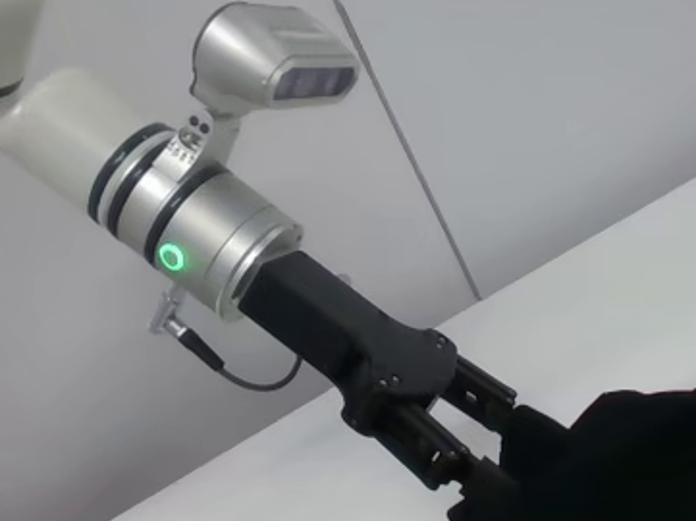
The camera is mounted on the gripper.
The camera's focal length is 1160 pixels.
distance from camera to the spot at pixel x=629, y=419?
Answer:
around 528 mm
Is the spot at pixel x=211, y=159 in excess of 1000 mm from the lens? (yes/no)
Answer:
no
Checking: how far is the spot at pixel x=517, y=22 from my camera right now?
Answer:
around 859 mm
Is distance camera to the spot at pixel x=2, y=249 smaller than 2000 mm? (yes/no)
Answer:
yes
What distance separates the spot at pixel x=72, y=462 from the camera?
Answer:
around 820 mm
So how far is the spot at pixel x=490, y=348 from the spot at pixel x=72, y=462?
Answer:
around 305 mm
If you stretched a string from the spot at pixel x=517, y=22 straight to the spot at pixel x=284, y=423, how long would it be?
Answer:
around 340 mm
